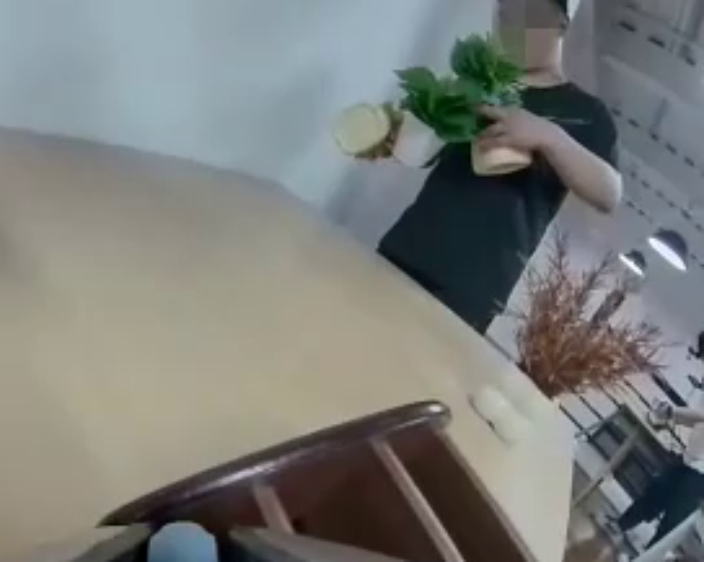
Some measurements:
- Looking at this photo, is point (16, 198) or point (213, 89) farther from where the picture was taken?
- Point (213, 89).
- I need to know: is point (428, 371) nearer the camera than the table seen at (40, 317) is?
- No.
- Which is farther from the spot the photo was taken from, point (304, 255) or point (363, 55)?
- Point (363, 55).
